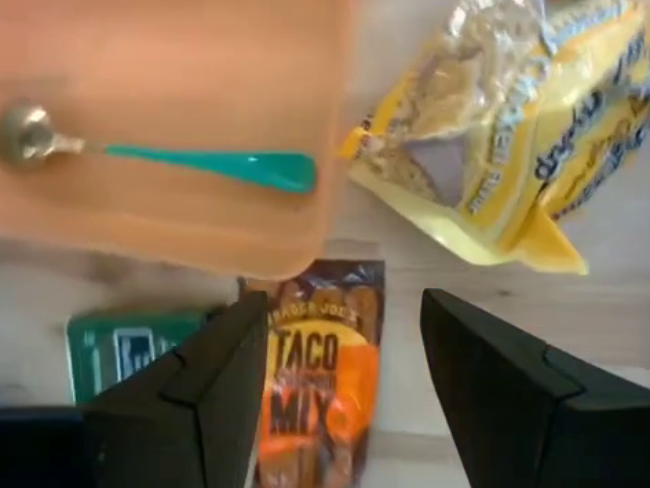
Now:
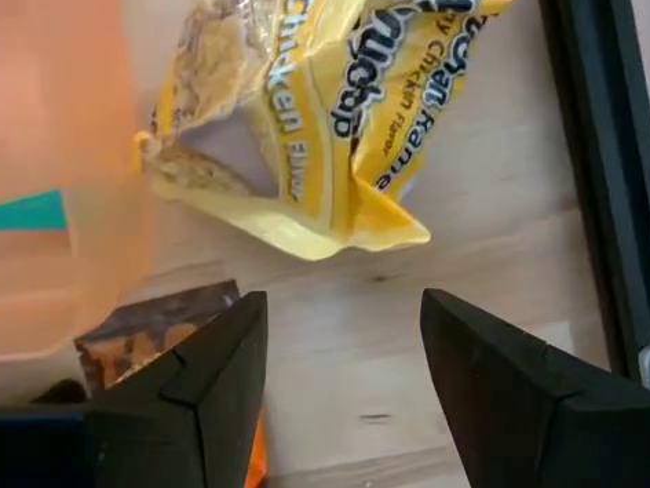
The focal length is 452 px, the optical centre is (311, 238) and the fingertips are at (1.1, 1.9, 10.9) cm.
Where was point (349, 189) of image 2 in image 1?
[525, 218]
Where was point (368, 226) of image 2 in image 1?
[527, 249]
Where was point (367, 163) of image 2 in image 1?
[551, 202]
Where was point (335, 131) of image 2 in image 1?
[534, 172]
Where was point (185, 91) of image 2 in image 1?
[409, 107]
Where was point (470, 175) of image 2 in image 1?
[606, 230]
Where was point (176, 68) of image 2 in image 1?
[406, 87]
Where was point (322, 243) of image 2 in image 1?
[480, 252]
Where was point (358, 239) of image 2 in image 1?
[516, 257]
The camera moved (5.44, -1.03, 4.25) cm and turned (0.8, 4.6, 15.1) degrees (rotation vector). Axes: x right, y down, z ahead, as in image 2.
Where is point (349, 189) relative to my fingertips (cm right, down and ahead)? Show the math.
In image 1: (525, 218)
Lens distortion: small
Without the rotation = (525, 218) rotated by (-0.8, -4.6, -15.1) degrees = (471, 176)
Disparity in x = 471 - 349 = 122 px
Pixels from centre = 471 - 311 = 160 px
Depth = (focal length × move right - pixels from centre × move ahead) / disparity = (452 × 5.44 - 160 × 4.25) / 122 = (2458.88 - 680) / 122 = 1778.88 / 122 = 14.6 cm
Right of the camera = (x - centre x) × depth / focal length = (349 - 311) × 14.6 / 452 = 1.2 cm
Down from the camera = (y - centre y) × depth / focal length = (189 - 238) × 14.6 / 452 = -1.6 cm
From the fingertips = (right, down, depth) - fingertips = (1.2, -1.6, 14.6) - (1.1, 1.9, 10.9) = (0.1, -3.5, 3.7) cm
Is that point where the fingertips would close? no
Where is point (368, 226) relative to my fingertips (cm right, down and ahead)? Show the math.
In image 1: (527, 249)
Lens distortion: small
Without the rotation = (527, 249) rotated by (-0.8, -4.6, -15.1) degrees = (481, 205)
Disparity in x = 481 - 368 = 113 px
Pixels from centre = 481 - 311 = 170 px
Depth = (focal length × move right - pixels from centre × move ahead) / disparity = (452 × 5.44 - 170 × 4.25) / 113 = (2458.88 - 722.5) / 113 = 1736.38 / 113 = 15.4 cm
Right of the camera = (x - centre x) × depth / focal length = (368 - 311) × 15.4 / 452 = 1.9 cm
Down from the camera = (y - centre y) × depth / focal length = (226 - 238) × 15.4 / 452 = -0.4 cm
From the fingertips = (right, down, depth) - fingertips = (1.9, -0.4, 15.4) - (1.1, 1.9, 10.9) = (0.8, -2.3, 4.5) cm
Is that point where the fingertips would close? no
